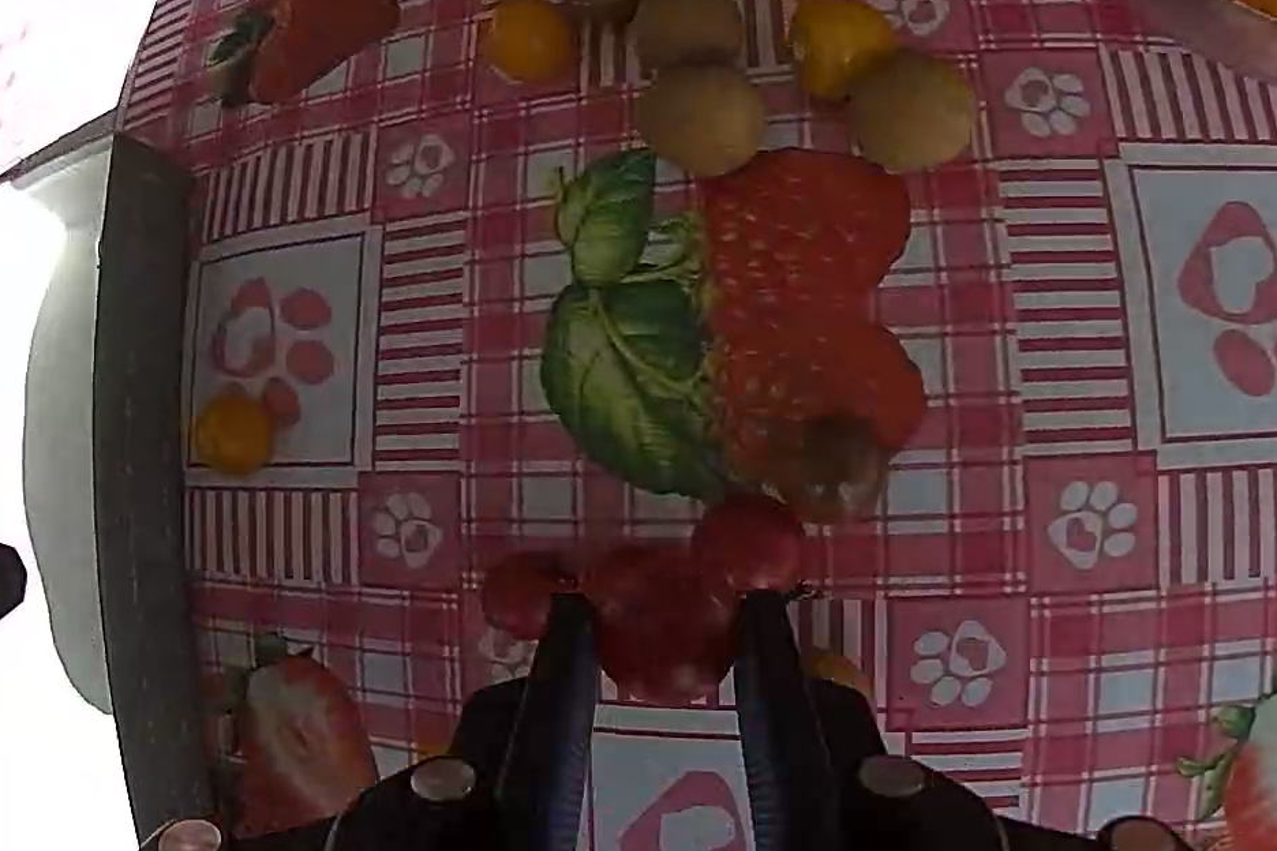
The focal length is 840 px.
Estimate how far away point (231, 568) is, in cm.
21.1
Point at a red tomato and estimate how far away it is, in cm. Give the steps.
Pixel: (745, 546)
Edges: (691, 549), (805, 539)
Size in pixels = √((805 - 691)² + (549 - 539)²) = 114 px
Real size ≈ 2.2 cm
Distance from the camera = focal length × real size / size in pixels = 840 × 2.2 / 114 = 16.2 cm
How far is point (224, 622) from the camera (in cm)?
21.0
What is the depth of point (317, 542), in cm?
20.3
